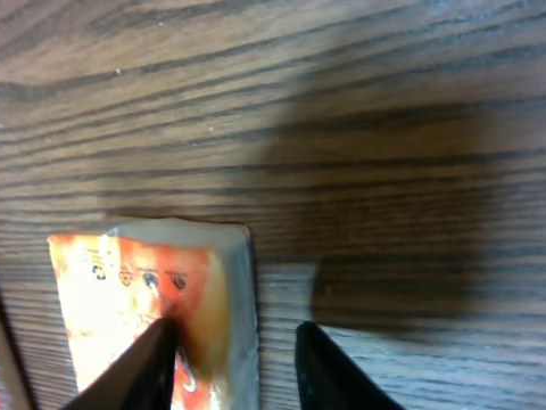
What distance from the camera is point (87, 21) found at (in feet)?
0.335

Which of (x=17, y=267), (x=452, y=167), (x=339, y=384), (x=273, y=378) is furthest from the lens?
(x=17, y=267)

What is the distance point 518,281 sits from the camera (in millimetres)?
86

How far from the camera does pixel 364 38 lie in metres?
0.082

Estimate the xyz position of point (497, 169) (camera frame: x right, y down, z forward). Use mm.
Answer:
(47, -8, 82)

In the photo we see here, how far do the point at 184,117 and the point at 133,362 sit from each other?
0.208 ft

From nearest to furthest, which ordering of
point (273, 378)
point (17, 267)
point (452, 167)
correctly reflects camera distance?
point (452, 167) < point (273, 378) < point (17, 267)

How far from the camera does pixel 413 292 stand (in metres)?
0.094

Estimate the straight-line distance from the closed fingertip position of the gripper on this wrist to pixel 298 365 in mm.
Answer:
16

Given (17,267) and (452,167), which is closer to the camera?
(452,167)

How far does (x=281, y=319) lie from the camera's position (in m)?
0.108

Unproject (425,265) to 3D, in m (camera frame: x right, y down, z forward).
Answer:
(0.036, 0.015, 0.091)

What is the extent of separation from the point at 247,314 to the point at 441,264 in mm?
51

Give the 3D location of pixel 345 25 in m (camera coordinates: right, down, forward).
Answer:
(0.016, -0.040, 0.083)

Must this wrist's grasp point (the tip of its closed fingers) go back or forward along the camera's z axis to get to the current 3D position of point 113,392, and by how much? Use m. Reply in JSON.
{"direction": "back", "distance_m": 0.037}

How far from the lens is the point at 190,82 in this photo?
9.7 cm

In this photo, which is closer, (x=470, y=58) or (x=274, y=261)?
(x=470, y=58)

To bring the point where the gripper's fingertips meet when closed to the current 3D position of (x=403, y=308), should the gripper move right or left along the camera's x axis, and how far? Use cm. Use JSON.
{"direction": "right", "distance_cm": 4.2}

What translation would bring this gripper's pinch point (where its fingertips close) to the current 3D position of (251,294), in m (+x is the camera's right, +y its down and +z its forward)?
(0.003, -0.009, 0.010)

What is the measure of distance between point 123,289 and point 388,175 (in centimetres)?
7.3

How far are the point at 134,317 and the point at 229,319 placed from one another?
27 mm

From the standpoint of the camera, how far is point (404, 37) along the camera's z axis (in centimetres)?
8.0

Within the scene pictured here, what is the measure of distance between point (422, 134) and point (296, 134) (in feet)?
0.093

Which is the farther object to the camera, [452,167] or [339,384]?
[452,167]

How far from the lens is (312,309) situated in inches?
4.09

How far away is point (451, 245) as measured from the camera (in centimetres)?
8.9
